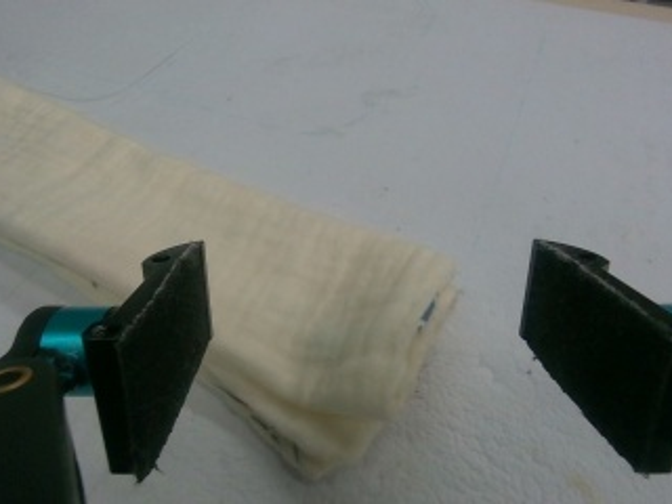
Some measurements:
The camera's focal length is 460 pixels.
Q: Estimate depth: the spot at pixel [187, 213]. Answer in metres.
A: Maybe 0.173 metres.
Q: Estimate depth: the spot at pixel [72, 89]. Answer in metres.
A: Maybe 0.257 metres.
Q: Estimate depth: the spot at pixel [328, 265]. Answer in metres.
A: Maybe 0.157 metres.
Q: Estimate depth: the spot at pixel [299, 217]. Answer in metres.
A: Maybe 0.169 metres.
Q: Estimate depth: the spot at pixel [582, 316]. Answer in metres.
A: Maybe 0.085 metres.
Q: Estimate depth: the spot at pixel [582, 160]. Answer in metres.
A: Maybe 0.218 metres.
